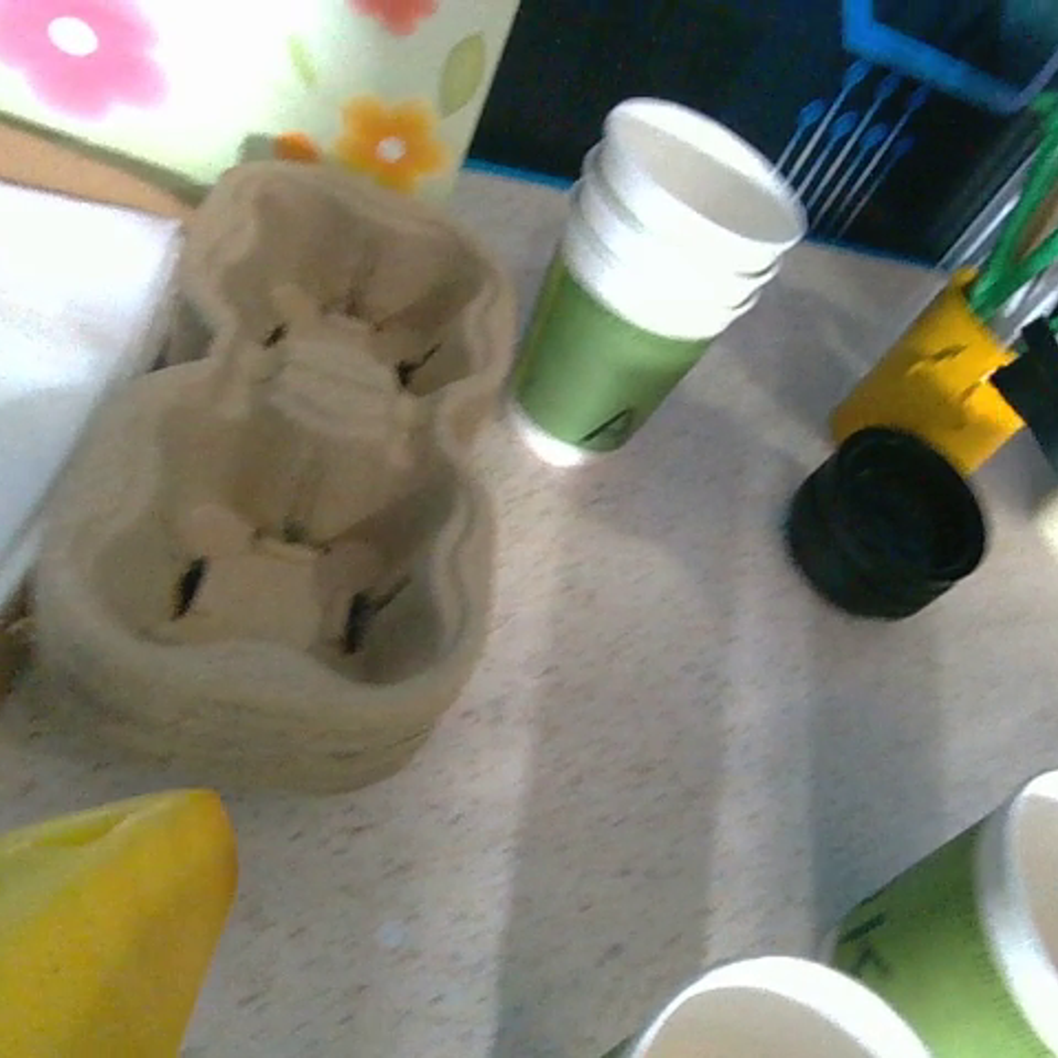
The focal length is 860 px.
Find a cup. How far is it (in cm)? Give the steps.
Position in the image: (931, 391)
Edges: (893, 347), (1002, 443)
Span in the image = √((1002 − 893)² + (443 − 347)²) = 145 px
Actual span ≈ 8.3 cm
Depth = focal length × actual span ÷ span in the image = 860 × 8.3 ÷ 145 = 49.2 cm
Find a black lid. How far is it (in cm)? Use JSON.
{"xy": [1037, 384], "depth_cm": 28.6}
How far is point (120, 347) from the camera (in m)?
0.286
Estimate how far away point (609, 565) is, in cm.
38.3
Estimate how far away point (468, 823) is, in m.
0.282
